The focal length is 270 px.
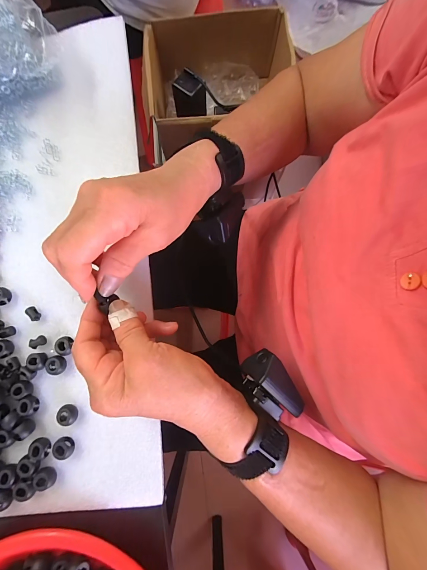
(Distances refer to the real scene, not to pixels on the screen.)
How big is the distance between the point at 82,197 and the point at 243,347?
1.046 ft

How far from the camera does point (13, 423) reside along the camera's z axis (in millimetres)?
227

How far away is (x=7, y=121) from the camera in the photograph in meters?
0.291

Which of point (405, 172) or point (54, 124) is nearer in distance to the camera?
point (405, 172)

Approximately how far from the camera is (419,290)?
19.4 centimetres

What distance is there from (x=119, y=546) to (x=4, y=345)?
0.665 feet

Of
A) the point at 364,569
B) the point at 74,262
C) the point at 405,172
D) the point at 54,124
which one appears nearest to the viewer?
the point at 74,262

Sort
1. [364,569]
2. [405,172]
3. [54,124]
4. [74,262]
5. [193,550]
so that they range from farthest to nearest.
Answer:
[193,550] → [54,124] → [364,569] → [405,172] → [74,262]

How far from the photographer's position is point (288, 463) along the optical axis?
0.708ft

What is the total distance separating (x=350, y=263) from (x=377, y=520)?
0.217 m

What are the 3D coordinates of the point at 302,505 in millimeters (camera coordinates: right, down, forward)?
(70, 176, 213)

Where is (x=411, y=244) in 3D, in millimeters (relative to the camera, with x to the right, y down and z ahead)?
(141, -29, 198)

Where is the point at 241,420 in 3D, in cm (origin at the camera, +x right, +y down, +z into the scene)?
(2.1, 10.3, 20.2)

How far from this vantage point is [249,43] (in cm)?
57.8

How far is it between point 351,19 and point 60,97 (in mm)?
1616

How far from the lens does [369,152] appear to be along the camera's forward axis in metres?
0.219

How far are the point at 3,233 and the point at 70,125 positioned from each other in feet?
0.472

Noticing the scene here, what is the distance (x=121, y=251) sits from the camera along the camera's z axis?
0.633 ft

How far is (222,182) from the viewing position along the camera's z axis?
249mm

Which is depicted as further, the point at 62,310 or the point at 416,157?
the point at 62,310

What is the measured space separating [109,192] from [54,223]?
151mm

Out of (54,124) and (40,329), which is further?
(54,124)

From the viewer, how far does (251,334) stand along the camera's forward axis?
396 mm
